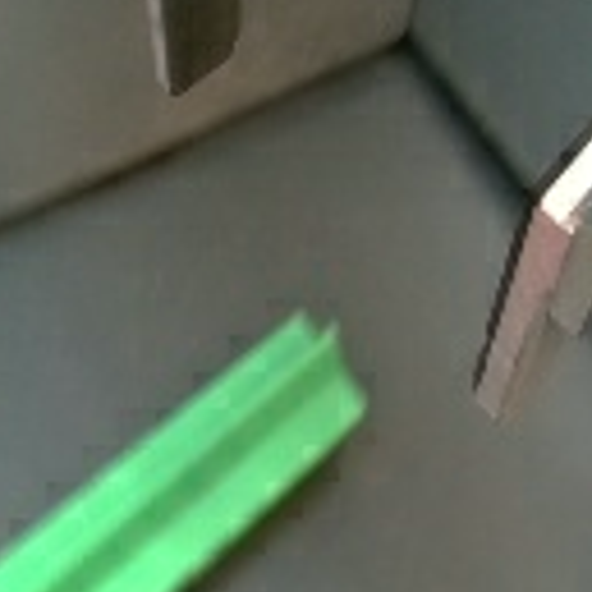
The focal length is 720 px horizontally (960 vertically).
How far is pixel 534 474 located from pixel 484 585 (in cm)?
3.6

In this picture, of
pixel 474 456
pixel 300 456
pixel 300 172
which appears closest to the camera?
pixel 300 456

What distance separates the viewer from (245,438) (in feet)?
0.681

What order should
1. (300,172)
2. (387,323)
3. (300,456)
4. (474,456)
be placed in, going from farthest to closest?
(300,172) > (387,323) > (474,456) > (300,456)

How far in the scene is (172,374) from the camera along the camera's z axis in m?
0.249

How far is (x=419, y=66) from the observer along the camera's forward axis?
33.3cm

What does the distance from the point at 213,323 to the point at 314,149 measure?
0.080 m

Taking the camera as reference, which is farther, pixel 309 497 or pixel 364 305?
pixel 364 305

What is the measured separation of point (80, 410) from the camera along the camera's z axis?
24.0 centimetres

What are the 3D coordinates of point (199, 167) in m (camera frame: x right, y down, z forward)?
(-0.039, -0.039, 0.296)

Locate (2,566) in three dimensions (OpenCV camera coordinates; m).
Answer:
(-0.080, 0.055, 0.191)

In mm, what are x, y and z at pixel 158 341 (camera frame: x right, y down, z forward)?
(-49, 12, 255)

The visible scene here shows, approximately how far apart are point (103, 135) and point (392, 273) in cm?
11.9

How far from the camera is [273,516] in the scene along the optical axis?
225 millimetres

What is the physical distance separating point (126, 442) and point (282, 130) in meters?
0.126

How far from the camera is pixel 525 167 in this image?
0.290 metres

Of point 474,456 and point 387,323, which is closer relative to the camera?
point 474,456

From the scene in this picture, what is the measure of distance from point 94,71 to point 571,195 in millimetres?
215

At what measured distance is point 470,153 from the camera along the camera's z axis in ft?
1.010

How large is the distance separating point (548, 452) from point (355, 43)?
0.516 ft

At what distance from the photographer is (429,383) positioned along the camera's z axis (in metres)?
0.252

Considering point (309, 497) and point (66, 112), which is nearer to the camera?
point (309, 497)

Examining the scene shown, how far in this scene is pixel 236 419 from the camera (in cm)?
21.2
